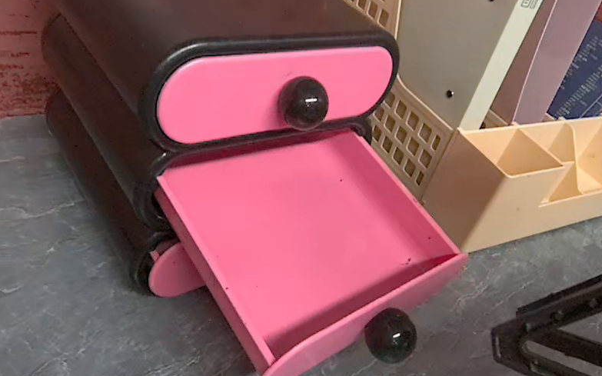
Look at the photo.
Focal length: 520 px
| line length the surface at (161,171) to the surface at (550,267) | 16.3 inches |
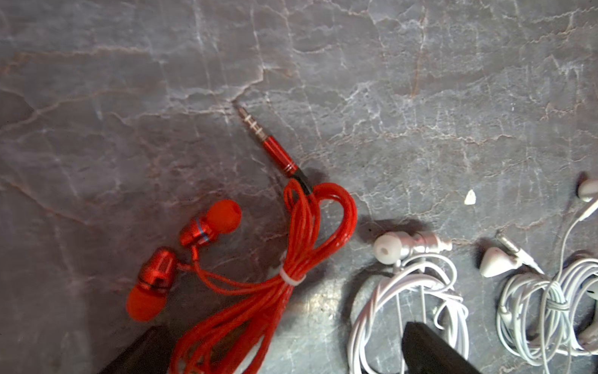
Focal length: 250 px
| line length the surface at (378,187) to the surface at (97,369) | 5.3 inches |
